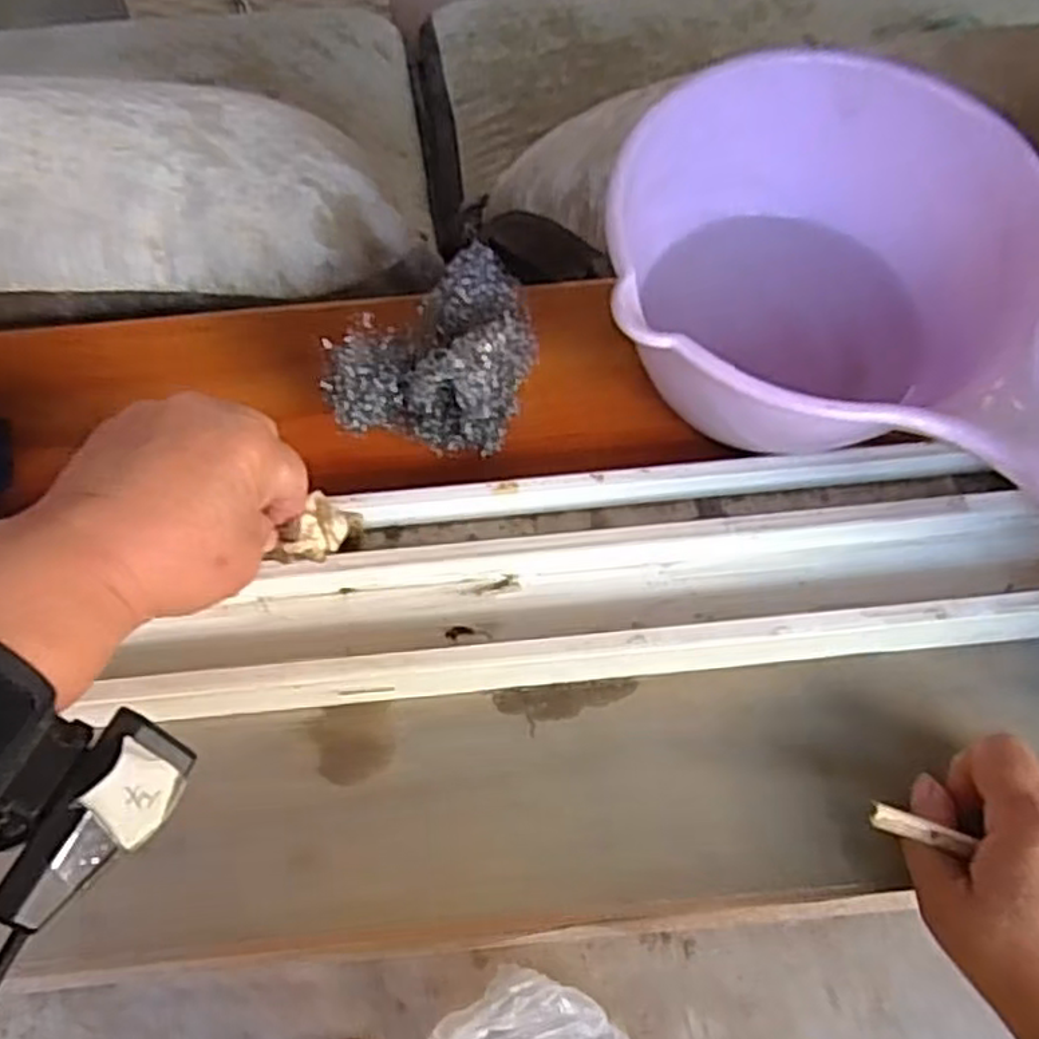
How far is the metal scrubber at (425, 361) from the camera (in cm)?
39.7
